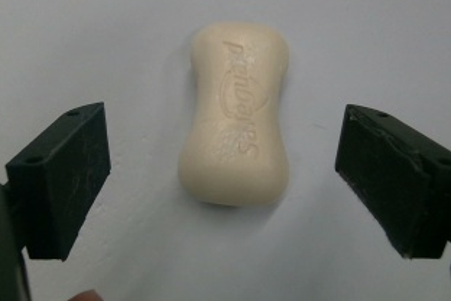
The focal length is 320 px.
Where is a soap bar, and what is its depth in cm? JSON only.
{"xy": [232, 162], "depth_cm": 13.3}
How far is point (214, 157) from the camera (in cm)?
13.4
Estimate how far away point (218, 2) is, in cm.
19.4
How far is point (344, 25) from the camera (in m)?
0.19
